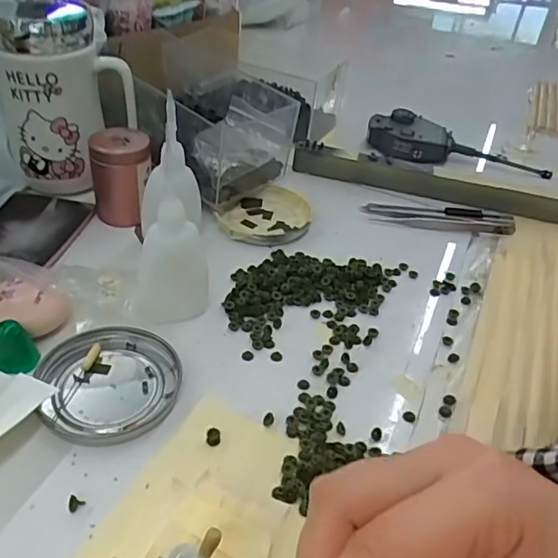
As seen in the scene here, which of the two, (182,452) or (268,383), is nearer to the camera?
(182,452)

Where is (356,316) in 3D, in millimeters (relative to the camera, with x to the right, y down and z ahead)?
(53, 25, 384)

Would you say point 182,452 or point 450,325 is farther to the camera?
point 450,325

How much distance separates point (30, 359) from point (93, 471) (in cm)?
8.7

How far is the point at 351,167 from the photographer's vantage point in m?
0.524

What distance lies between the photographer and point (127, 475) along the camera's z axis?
279 millimetres

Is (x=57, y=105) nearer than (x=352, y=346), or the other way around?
(x=352, y=346)

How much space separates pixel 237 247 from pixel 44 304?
15.3cm

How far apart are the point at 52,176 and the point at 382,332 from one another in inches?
11.33

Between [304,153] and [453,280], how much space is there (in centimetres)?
18.8

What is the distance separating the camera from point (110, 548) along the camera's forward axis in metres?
0.252

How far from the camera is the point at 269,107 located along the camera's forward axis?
0.472 meters

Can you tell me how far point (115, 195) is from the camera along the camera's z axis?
1.420 feet

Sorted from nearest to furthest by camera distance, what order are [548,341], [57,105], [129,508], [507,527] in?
[507,527]
[129,508]
[548,341]
[57,105]

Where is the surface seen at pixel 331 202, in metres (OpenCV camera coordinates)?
(0.046, -0.067, 0.496)

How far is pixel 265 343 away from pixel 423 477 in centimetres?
19.2

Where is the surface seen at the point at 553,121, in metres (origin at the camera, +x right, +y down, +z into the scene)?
(0.344, -0.198, 0.705)

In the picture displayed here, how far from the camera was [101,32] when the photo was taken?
1.737ft

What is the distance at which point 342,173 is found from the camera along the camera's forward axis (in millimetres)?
531

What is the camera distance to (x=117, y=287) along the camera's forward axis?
36.2 centimetres

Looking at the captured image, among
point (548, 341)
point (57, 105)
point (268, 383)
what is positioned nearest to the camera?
point (268, 383)

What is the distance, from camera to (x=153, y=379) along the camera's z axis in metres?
0.328

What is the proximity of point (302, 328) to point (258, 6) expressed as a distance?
2.436 feet
